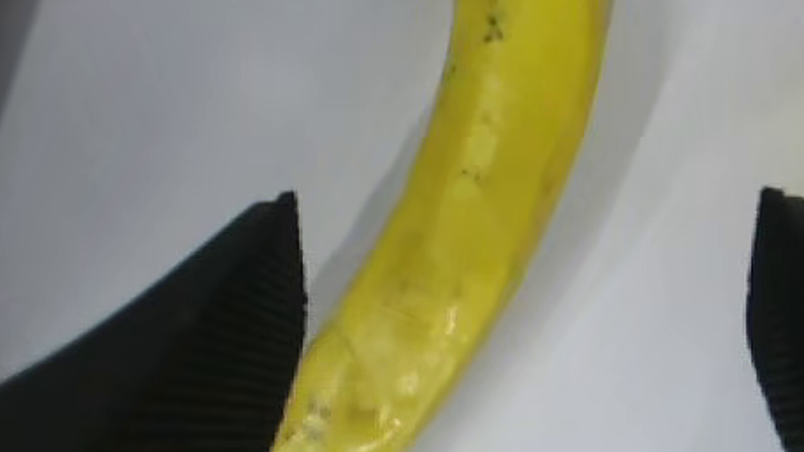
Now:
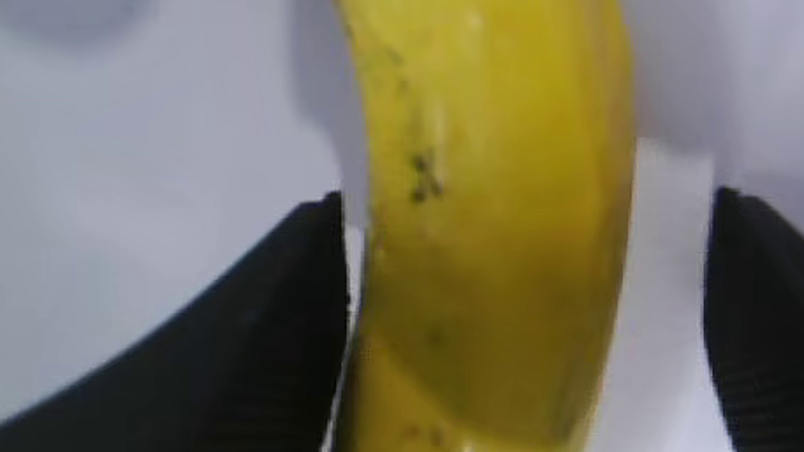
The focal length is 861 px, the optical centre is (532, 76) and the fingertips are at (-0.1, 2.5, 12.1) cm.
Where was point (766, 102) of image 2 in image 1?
[691, 49]
